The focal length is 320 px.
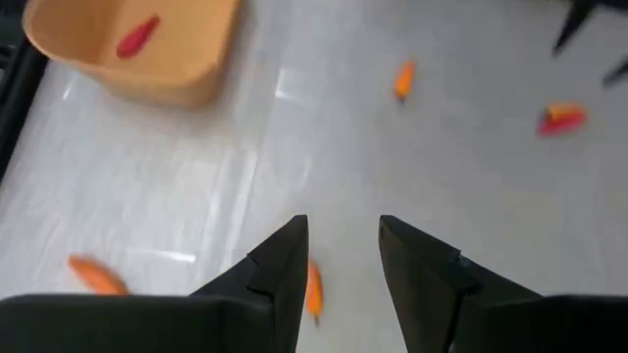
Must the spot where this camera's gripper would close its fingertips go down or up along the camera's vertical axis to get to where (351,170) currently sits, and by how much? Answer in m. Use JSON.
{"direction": "up", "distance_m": 0.029}

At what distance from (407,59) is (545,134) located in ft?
0.590

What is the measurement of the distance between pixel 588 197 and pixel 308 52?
35.0 cm

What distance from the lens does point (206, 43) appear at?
33.0cm

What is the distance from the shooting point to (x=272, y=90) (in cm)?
33.3

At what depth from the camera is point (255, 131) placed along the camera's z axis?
0.323 m

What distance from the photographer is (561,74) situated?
0.380 m

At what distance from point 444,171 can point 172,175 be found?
0.911ft

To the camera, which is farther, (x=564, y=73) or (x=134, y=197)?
(x=564, y=73)

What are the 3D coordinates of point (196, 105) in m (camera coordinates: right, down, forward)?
(-0.120, -0.075, 0.318)

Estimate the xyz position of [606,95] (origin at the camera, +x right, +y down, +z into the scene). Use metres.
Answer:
(0.352, -0.102, 0.381)

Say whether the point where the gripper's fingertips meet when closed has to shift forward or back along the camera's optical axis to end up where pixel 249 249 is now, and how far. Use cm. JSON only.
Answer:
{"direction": "forward", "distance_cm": 19.1}

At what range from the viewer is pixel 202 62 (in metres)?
0.325

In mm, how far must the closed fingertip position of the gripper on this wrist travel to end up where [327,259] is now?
206

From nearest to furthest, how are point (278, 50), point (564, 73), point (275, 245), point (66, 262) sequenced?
point (275, 245) → point (66, 262) → point (278, 50) → point (564, 73)

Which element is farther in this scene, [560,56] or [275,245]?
[560,56]

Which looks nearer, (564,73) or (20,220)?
(20,220)

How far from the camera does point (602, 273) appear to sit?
336 mm

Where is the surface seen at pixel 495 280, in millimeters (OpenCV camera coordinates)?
(35, 20, 63)

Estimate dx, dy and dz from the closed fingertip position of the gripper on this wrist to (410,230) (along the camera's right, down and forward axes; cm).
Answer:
(1.7, -0.4, -1.8)

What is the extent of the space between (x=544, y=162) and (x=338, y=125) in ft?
0.776

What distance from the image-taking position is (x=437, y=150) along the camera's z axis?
1.120ft

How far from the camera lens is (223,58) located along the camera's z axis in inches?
12.16

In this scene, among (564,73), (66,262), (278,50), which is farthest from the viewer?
(564,73)

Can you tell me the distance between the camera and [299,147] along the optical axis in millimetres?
325

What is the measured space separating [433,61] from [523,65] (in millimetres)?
114

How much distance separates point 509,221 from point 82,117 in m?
0.445
